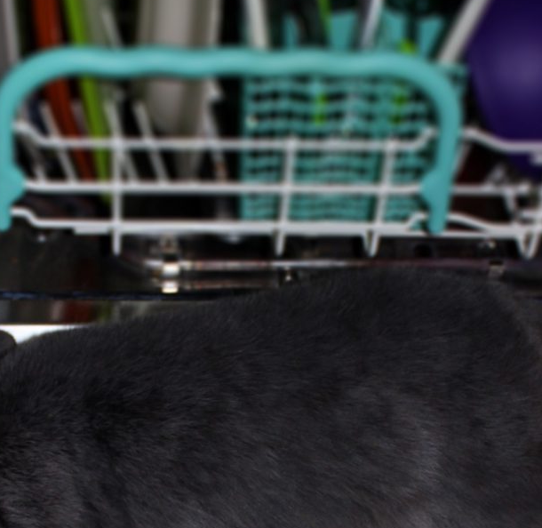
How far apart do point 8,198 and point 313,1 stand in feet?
1.15

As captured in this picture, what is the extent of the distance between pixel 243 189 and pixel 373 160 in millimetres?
143

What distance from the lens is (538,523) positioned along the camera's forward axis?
938 millimetres

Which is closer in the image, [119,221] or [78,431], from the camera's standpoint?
[78,431]

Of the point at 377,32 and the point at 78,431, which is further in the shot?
the point at 377,32

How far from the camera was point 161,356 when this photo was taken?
2.99 feet

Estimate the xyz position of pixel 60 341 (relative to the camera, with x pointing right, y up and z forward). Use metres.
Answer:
(-0.19, -0.07, 0.95)

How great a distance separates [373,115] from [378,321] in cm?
20

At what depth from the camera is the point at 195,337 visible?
3.06 feet

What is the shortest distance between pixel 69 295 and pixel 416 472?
1.36ft

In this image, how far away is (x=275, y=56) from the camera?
0.87 meters

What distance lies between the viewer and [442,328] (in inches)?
37.5

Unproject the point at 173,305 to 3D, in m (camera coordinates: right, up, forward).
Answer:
(-0.10, -0.04, 1.09)

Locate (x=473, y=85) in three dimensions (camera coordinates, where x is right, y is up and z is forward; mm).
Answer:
(194, 171, 1031)

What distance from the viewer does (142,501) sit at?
33.8 inches

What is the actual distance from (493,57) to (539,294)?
0.27 metres

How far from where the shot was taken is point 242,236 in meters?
1.14

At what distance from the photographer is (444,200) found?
1.01m

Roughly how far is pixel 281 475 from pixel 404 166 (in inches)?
13.2

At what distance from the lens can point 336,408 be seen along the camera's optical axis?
0.89 meters
